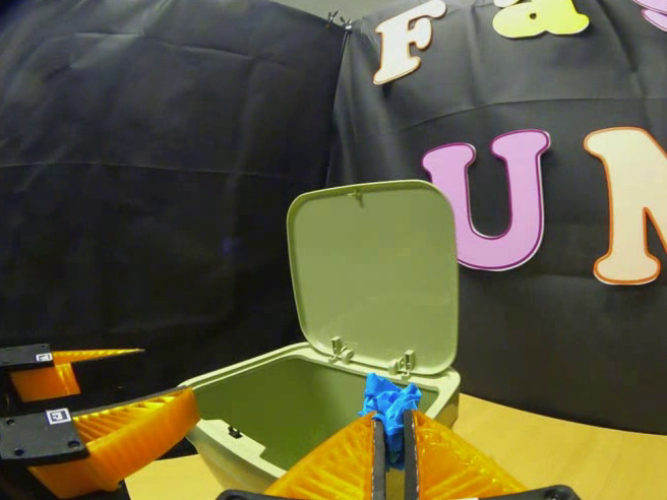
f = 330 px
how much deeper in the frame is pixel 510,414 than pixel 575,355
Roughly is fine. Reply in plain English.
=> Taking pixel 575,355 as the reference, pixel 510,414 is farther away by 0.07 m.
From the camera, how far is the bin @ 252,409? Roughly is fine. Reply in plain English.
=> The depth at the bin @ 252,409 is 0.32 m.
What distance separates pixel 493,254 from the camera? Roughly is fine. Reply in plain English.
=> The range from the camera to pixel 493,254 is 0.60 m.
